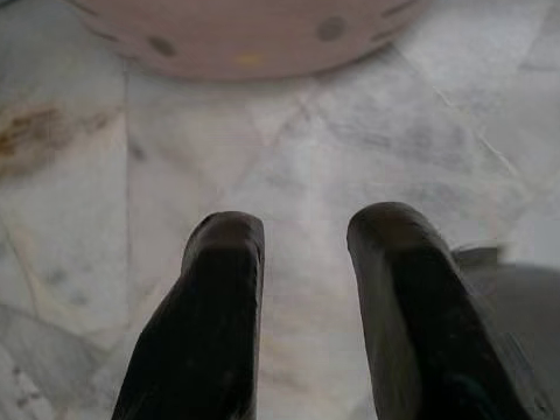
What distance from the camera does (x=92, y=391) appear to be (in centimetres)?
67.5

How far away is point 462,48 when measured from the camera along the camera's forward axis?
1.974ft

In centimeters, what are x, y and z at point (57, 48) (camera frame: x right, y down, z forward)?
(-33.3, -24.2, 69.9)

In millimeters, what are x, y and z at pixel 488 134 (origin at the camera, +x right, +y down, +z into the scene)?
(264, -96, 600)

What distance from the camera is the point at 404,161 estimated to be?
615 millimetres

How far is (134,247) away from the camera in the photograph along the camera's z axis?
2.207ft

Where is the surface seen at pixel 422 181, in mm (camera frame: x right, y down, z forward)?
(184, -37, 612)

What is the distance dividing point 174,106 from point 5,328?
16.23 inches

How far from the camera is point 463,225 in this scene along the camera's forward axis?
60.6 centimetres

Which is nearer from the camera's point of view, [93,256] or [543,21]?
[543,21]

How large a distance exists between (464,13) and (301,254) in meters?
0.377

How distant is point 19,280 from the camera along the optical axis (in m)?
0.697

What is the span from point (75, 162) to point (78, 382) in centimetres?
31.6

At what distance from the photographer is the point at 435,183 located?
0.610m

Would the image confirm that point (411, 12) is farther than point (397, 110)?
No

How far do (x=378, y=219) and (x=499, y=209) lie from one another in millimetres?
574

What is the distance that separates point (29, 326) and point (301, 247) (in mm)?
416

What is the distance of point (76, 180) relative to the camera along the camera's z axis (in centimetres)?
68.5

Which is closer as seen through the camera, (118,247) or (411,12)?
(411,12)

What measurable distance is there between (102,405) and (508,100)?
68.7 cm

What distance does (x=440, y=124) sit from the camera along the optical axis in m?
0.607
